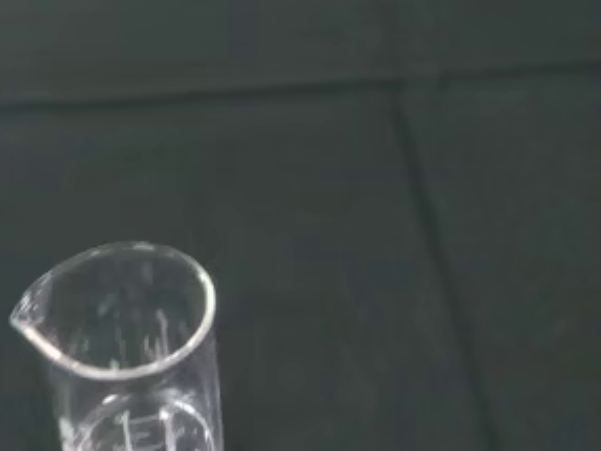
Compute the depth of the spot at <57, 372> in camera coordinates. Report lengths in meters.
Approximately 0.471 m.
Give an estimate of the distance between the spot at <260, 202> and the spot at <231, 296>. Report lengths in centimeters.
Approximately 6.9 cm.
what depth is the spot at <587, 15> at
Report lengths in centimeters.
Approximately 78.4 cm.
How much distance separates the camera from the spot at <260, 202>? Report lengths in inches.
Approximately 26.0 in.
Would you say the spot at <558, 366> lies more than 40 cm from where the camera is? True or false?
True.
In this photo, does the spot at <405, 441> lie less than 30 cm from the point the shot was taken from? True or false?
False.
